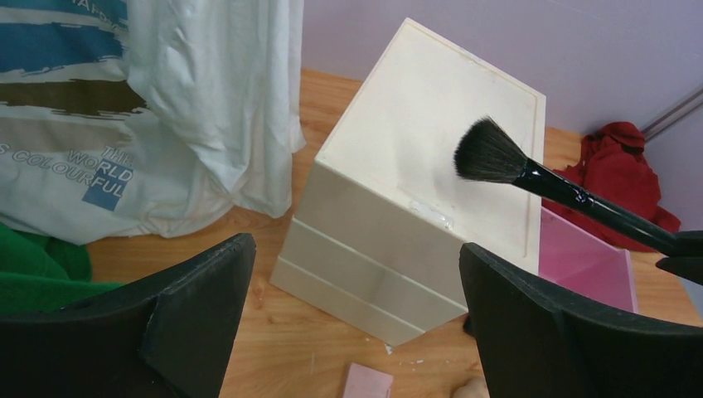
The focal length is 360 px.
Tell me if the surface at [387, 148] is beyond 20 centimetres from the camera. yep
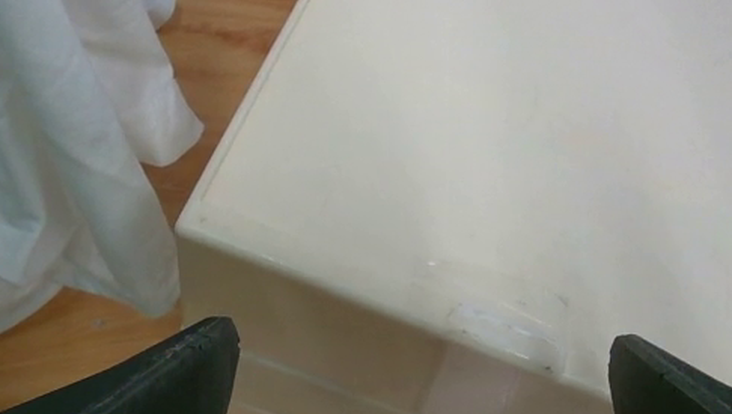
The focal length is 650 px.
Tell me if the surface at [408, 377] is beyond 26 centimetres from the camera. nope
